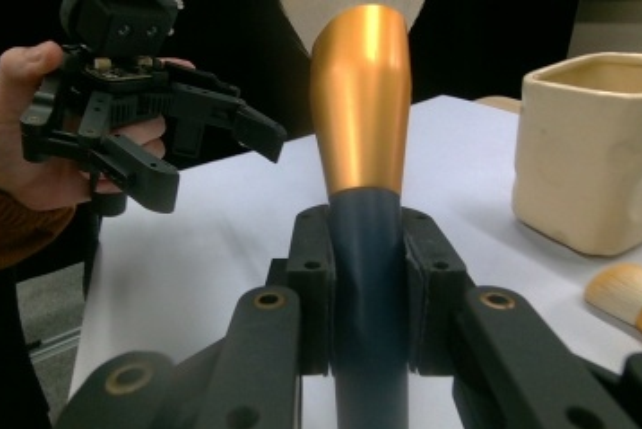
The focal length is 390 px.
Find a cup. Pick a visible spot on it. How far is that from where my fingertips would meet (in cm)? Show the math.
Where the fingertips would meet: pixel (358, 237), depth ≈ 11.2 cm
Cup: pixel (614, 117), depth ≈ 20.2 cm
Forward = object depth - fingertip depth = 20.2 - 11.2 = 9.0 cm
Right of the fingertips ≈ 14.1 cm
Down from the fingertips ≈ -5.7 cm
Straight-line distance = sqrt(forward^2 + right^2 + down^2) = sqrt(9.0^2 + 14.1^2 + (-5.7)^2) = 17.7 cm
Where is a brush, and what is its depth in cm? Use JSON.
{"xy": [623, 291], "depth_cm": 20.1}
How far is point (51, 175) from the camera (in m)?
0.246
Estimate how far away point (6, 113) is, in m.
0.208
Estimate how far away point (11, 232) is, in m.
0.257
